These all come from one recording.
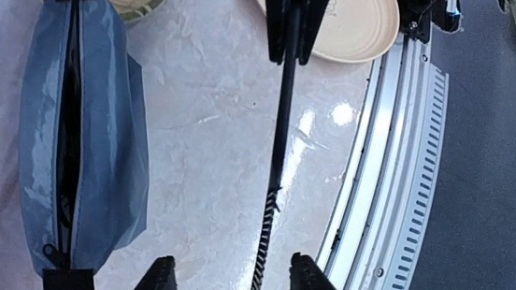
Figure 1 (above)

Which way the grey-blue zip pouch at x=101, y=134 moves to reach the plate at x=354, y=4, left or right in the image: right.
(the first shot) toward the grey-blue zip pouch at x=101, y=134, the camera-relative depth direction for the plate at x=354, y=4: closer
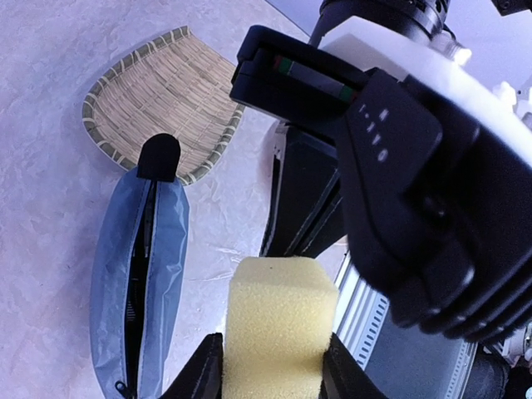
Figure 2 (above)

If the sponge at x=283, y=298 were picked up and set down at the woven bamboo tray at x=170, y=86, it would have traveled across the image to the left.
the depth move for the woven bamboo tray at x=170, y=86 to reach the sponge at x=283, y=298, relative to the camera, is closer
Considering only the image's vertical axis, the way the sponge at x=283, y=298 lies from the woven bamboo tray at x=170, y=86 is down.
